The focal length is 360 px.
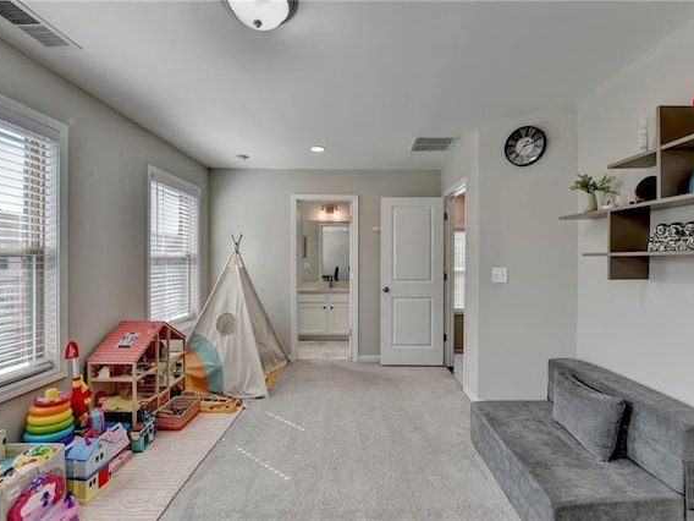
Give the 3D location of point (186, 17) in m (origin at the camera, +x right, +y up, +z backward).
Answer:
(-0.77, 1.17, -1.73)

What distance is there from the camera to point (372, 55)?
2.03 m

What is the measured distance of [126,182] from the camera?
2.99m

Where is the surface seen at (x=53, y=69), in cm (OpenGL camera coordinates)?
(-180, 117, -222)

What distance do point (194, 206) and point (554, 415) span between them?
4066 mm

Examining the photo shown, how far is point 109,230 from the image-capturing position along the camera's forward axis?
2.78 meters

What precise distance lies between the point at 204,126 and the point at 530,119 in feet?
9.12

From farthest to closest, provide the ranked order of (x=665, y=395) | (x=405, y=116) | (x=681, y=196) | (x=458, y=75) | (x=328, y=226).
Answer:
(x=328, y=226) > (x=405, y=116) > (x=458, y=75) > (x=665, y=395) > (x=681, y=196)

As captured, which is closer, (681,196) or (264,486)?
(681,196)

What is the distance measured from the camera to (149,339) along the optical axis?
2.68 meters

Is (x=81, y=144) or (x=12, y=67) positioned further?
(x=81, y=144)

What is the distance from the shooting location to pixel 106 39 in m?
1.90

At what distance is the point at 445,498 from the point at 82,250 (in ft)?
9.19

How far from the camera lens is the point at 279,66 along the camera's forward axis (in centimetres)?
216

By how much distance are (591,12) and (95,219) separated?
10.7 feet

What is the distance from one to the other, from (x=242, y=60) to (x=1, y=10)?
1.08 metres

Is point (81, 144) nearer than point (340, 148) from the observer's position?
Yes

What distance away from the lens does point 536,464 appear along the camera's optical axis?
173 cm

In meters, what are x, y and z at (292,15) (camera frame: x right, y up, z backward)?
(-0.25, 1.15, -1.68)

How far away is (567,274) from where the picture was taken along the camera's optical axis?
2.83 metres

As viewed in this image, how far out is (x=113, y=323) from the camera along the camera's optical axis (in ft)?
9.24

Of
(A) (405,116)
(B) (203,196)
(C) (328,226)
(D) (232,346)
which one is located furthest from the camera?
(C) (328,226)

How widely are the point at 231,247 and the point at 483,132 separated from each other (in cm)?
326
